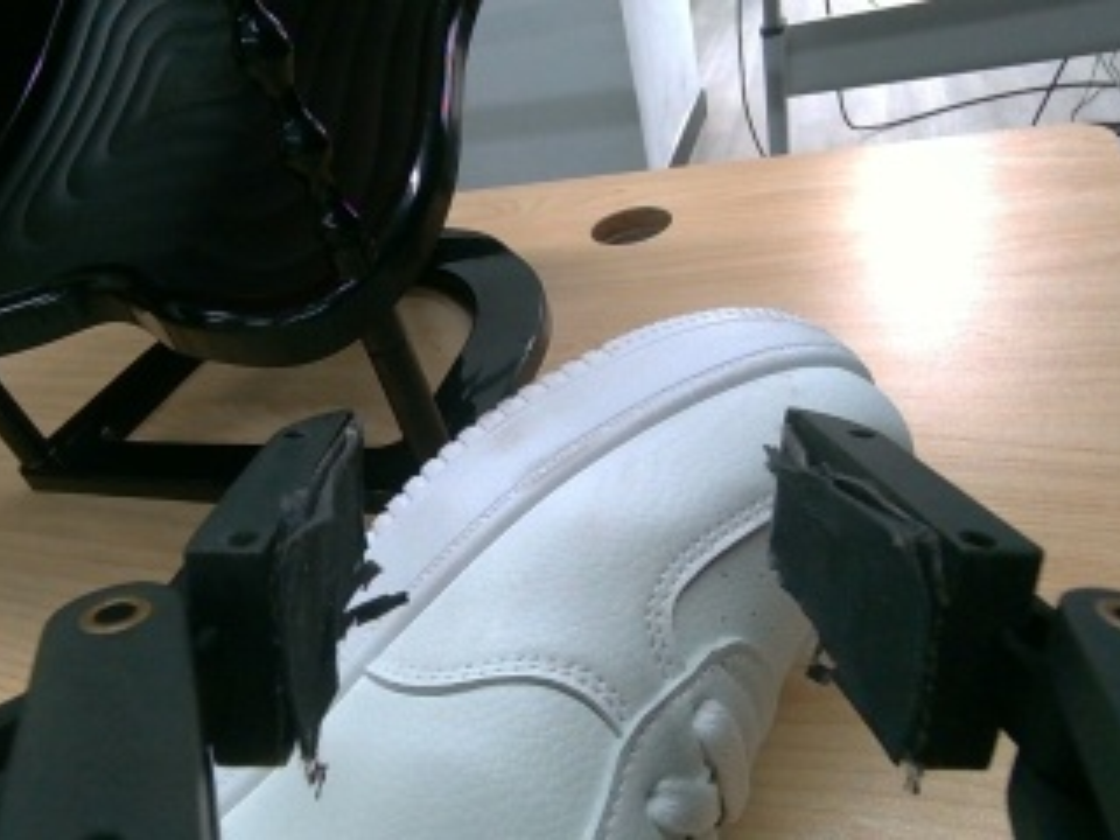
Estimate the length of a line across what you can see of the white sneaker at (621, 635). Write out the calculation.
Physical size ≈ 8.7 cm
Edges: (390, 511), (772, 716)
Size in the image = √((772 − 390)² + (716 − 511)²) = 434 px
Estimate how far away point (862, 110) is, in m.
2.04
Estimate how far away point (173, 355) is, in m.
0.47
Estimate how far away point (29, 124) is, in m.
0.39
